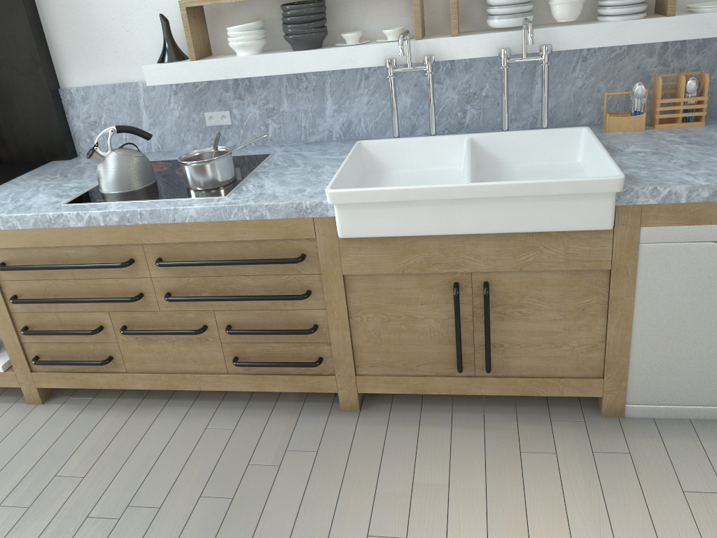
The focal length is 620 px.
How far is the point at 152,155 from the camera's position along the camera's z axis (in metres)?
3.26

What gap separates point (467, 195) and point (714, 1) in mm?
1523

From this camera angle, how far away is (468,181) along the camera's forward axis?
2.19 metres

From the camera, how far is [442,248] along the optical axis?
2293mm

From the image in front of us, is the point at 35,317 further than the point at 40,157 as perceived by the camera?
No

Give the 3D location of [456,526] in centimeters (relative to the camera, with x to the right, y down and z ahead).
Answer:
(33, 92, 207)

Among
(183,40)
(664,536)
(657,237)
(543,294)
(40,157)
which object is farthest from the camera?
(40,157)

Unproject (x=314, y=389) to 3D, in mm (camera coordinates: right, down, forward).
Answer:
(-190, 594, 2658)

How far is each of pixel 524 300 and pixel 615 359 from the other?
0.42 m

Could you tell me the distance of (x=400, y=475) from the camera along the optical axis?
7.56 feet

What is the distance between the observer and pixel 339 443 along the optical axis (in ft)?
8.21

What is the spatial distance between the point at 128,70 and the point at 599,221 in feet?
7.95

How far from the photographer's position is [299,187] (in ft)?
8.12

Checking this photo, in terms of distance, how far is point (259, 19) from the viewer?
9.80ft

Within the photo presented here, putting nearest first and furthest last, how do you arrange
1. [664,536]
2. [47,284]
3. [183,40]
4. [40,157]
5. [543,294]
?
1. [664,536]
2. [543,294]
3. [47,284]
4. [183,40]
5. [40,157]

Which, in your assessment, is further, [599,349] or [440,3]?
[440,3]

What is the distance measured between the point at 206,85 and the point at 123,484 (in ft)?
6.23

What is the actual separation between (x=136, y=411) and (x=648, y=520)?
6.99 feet

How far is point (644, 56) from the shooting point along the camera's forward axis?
276cm

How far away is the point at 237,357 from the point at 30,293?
0.95 metres

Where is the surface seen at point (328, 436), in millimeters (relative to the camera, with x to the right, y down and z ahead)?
(-122, 762, 2548)

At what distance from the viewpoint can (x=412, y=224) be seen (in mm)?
2247

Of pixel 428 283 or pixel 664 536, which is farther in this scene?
pixel 428 283
